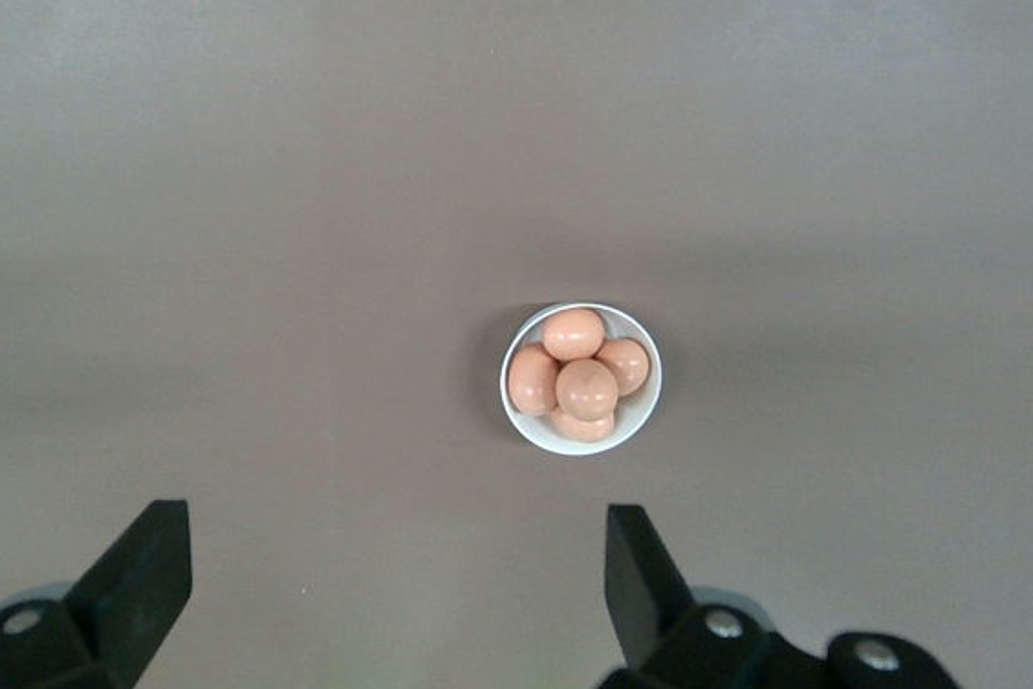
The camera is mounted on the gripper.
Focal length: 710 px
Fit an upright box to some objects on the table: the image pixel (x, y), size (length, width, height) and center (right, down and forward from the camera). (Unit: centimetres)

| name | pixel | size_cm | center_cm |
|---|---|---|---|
| white bowl | [634, 411] | [11.5, 10.7, 4.3] | [4.7, 2.3, 55.1] |

